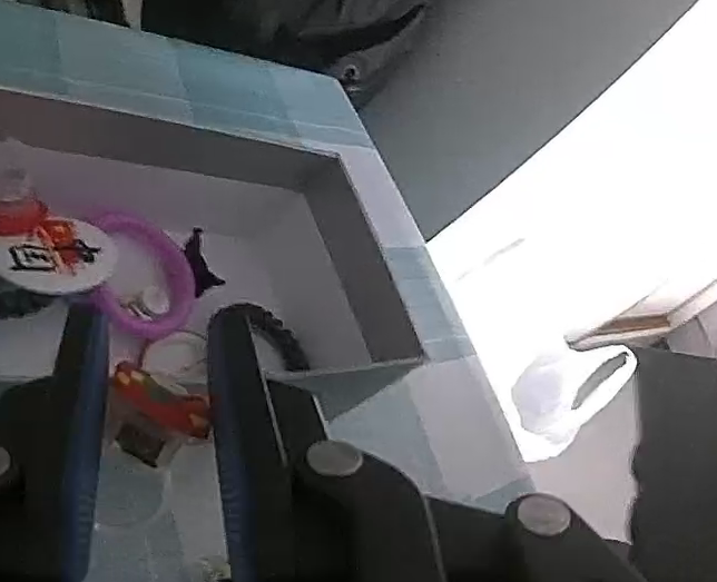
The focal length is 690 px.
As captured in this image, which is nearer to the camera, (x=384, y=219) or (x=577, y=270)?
(x=384, y=219)

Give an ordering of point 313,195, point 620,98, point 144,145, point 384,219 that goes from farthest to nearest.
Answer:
point 620,98, point 384,219, point 313,195, point 144,145

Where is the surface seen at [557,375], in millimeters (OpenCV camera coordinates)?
(225, 98, 743)

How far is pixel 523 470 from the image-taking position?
371 mm

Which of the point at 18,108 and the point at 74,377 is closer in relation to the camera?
the point at 74,377

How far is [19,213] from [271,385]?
153 millimetres

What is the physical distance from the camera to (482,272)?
626 mm

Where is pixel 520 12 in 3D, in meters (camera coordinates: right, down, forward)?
(0.137, -0.207, 0.499)

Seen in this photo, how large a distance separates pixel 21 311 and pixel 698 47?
0.485 metres

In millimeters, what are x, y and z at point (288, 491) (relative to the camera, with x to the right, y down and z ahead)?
(-7, 24, 81)

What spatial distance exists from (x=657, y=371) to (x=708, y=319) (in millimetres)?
1823

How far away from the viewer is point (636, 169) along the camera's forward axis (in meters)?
0.595

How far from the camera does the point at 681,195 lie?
0.720m

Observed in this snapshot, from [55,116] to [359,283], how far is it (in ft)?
0.436

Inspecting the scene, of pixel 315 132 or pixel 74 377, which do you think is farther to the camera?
pixel 315 132

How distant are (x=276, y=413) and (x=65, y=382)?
3.0 centimetres

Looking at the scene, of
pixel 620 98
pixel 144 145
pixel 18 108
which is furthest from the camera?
pixel 620 98

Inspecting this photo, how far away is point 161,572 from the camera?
20.4cm

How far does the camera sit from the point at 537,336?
722 mm

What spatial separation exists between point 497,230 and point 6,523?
21.47 inches

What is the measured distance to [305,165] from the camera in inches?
10.95

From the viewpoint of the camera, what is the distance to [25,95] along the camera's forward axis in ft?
0.599

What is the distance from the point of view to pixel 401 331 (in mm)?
258
